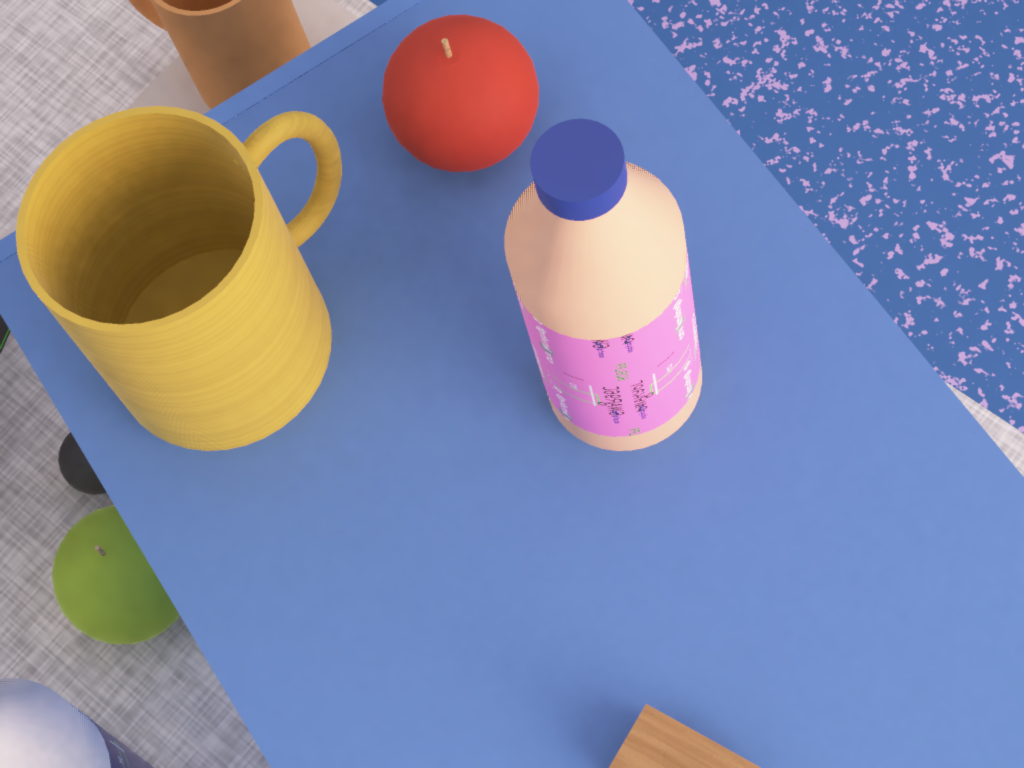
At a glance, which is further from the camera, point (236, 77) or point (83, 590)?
point (236, 77)

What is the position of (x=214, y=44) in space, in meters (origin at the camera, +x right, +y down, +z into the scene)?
(-0.166, -0.190, 1.153)

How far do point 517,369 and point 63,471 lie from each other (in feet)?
1.30

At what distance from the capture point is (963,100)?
2.12 m

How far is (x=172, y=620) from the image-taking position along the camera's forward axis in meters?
1.08

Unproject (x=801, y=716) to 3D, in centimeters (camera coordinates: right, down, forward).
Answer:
(10.5, 12.1, 75.1)

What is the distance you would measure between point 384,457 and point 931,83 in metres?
1.45

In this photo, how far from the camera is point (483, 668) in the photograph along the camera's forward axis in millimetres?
774

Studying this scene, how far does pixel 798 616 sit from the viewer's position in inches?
30.13

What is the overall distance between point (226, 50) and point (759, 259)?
0.45m

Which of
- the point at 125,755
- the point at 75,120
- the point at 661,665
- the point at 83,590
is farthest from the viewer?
the point at 75,120

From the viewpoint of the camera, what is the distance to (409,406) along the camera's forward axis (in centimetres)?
82.0

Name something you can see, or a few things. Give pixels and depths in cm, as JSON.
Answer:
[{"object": "mug", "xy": [166, 245], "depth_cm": 84.1}]

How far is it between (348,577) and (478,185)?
175 mm

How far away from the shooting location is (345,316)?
0.84 m

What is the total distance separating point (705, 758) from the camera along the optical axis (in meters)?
0.73

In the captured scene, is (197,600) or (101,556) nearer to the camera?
(197,600)

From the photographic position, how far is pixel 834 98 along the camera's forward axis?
2.15 meters
